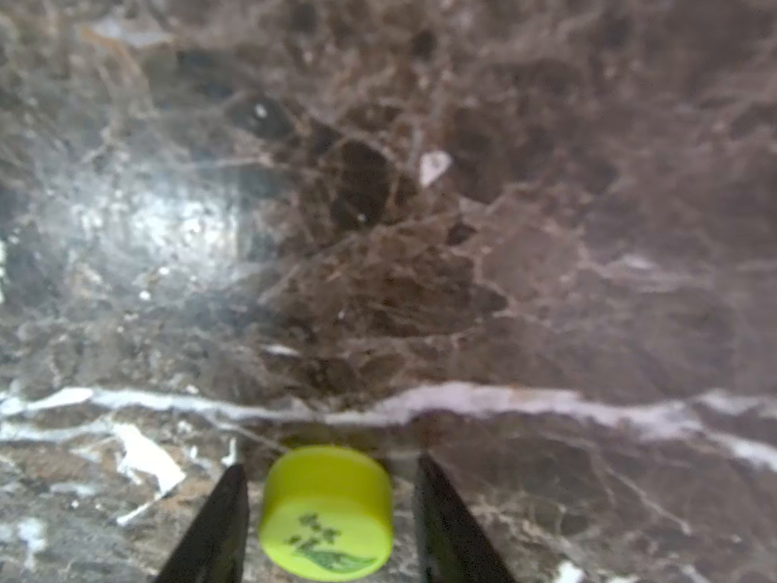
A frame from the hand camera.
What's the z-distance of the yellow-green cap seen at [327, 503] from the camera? About 87 millimetres from the camera.
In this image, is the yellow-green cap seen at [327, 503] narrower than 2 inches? yes
